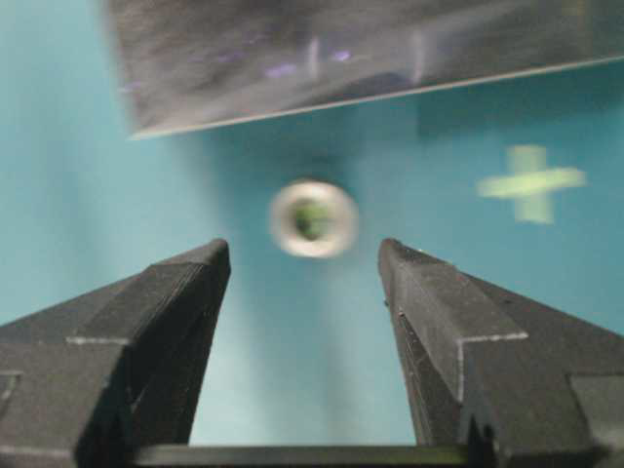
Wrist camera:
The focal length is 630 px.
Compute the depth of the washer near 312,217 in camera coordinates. The range from the camera to the washer near 312,217 is 210 millimetres.
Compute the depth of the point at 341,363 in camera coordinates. The range from the camera to the point at 341,363 is 225 millimetres.
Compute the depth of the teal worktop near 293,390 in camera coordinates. The range from the camera to the teal worktop near 293,390 is 230 millimetres.
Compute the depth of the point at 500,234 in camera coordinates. The range from the camera to the point at 500,234 is 209 millimetres.
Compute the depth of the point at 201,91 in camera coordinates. The range from the camera to the point at 201,91 is 180 millimetres.
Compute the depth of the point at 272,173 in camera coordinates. The range from the camera to the point at 272,173 is 211 millimetres.
